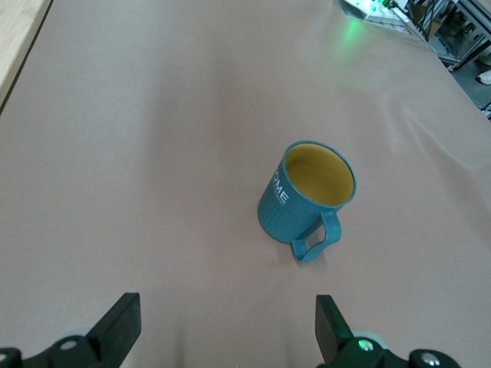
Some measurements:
<question>Planning a pinch grasp on the cup: how wide is it?</question>
<answer>7 cm</answer>
<question>Length of the cup (longest side)?</question>
<answer>11 cm</answer>
